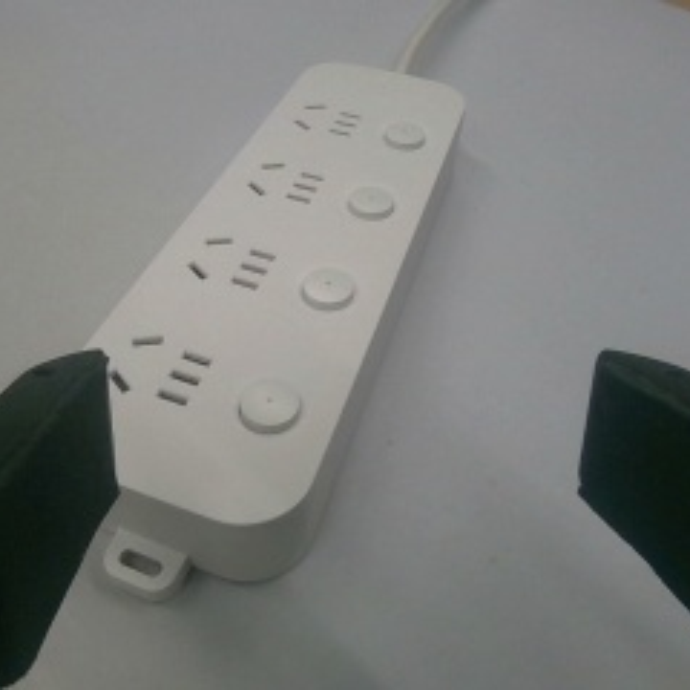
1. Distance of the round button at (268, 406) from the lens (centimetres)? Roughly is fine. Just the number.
15
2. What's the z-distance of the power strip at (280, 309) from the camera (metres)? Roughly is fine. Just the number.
0.17
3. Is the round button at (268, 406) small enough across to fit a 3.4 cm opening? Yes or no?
Yes.
